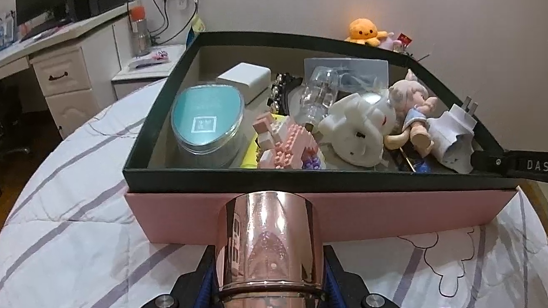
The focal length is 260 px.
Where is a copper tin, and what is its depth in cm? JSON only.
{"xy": [269, 260], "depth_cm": 8.7}
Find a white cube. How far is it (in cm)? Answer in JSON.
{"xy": [251, 79], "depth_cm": 24.0}
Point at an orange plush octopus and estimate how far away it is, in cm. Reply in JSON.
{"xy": [364, 32], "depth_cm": 96.0}
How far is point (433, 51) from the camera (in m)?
1.120
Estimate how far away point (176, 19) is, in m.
1.053
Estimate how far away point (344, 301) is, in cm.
7.6
